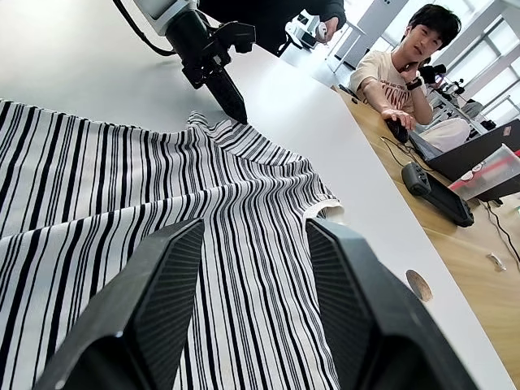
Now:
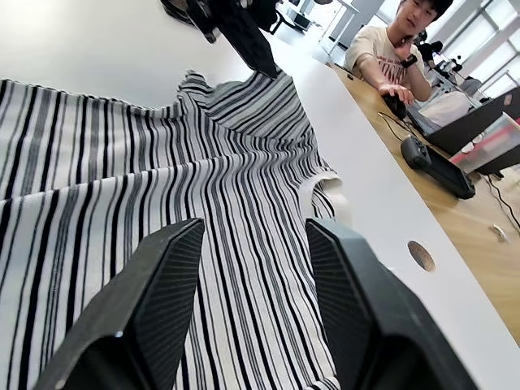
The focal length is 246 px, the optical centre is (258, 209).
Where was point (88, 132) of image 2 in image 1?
[108, 160]
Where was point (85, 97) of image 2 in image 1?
[106, 125]
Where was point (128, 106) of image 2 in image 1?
[146, 132]
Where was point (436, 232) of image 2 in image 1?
[434, 261]
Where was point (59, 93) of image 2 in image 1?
[82, 121]
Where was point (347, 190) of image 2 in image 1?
[348, 218]
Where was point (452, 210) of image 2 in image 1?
[450, 237]
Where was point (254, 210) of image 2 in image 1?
[260, 237]
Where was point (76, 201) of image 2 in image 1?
[97, 231]
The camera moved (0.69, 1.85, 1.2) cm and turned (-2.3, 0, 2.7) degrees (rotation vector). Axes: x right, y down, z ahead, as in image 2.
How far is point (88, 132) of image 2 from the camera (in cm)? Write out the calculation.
In image 1: (108, 160)
Lens distortion: small
Without the rotation = (108, 160) rotated by (2.3, 0, -2.7) degrees = (104, 157)
Shift in y = 157 − 132 = 25 px
Pixels from centre = 157 − 209 = -52 px
Depth = (focal length × move down − pixels from centre × move ahead) / shift = (246 × 1.85 − (-52) × 1.2) / 25 = (455.1 − (-62.4)) / 25 = 517.5 / 25 = 20.7 cm
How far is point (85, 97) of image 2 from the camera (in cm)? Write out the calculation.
In image 1: (106, 125)
Lens distortion: small
Without the rotation = (106, 125) rotated by (2.3, 0, -2.7) degrees = (100, 121)
Shift in y = 121 − 97 = 24 px
Pixels from centre = 121 − 209 = -88 px
Depth = (focal length × move down − pixels from centre × move ahead) / shift = (246 × 1.85 − (-88) × 1.2) / 24 = (455.1 − (-105.6)) / 24 = 560.7 / 24 = 23.4 cm
